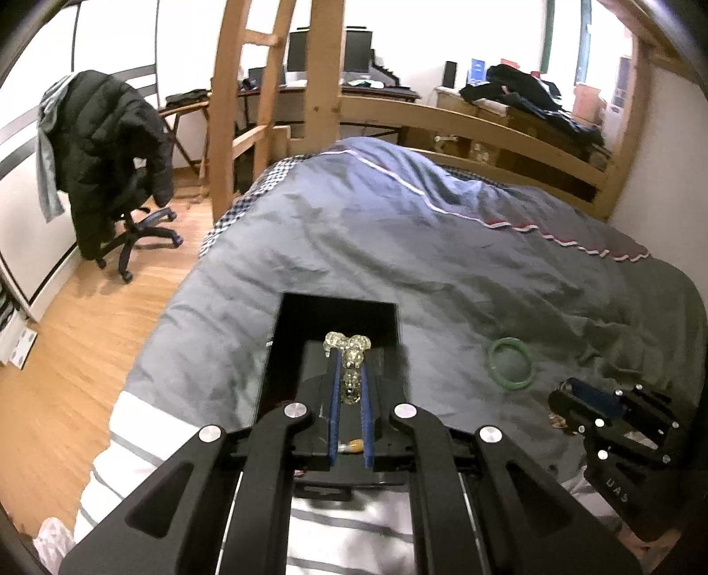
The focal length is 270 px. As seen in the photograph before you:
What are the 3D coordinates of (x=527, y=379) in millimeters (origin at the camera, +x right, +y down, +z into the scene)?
(228, 110, 288)

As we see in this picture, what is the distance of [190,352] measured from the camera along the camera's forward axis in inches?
9.00

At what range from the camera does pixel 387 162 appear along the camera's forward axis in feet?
1.61

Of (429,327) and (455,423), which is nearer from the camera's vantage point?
(455,423)

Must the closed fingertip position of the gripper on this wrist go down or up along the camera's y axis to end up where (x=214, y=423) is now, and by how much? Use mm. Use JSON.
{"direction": "down", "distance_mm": 78}

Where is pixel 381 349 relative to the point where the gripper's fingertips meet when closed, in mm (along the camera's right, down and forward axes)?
(33, 25, 164)

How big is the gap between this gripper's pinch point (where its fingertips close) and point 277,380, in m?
0.14

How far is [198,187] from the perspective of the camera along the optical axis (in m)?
1.73

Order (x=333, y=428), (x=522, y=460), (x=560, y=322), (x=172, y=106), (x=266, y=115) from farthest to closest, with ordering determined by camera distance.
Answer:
1. (x=172, y=106)
2. (x=266, y=115)
3. (x=560, y=322)
4. (x=333, y=428)
5. (x=522, y=460)

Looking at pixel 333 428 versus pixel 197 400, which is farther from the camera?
pixel 197 400

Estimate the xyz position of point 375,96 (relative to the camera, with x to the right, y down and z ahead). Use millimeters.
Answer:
(132, -1096, 1223)

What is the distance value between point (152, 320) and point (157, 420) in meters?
1.00

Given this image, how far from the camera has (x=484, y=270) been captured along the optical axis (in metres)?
0.40

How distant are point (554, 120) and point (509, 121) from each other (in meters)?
0.17

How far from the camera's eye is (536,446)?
22.6cm

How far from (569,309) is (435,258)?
25.8cm

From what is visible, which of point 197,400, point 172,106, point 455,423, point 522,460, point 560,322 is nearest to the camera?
point 522,460

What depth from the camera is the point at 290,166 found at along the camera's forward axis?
2.208 feet

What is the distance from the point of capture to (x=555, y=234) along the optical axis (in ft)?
1.58

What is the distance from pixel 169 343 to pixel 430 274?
1.044 ft

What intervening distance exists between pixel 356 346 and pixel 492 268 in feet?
1.22

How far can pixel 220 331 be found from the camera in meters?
0.26

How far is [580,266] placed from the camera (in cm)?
42.5

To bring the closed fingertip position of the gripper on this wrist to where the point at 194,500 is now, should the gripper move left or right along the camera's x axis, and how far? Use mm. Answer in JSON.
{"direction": "left", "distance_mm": 34}

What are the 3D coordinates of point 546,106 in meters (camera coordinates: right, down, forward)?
(0.722, -0.694, 0.628)

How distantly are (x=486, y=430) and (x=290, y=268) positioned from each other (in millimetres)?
300

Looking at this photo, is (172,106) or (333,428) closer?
(333,428)
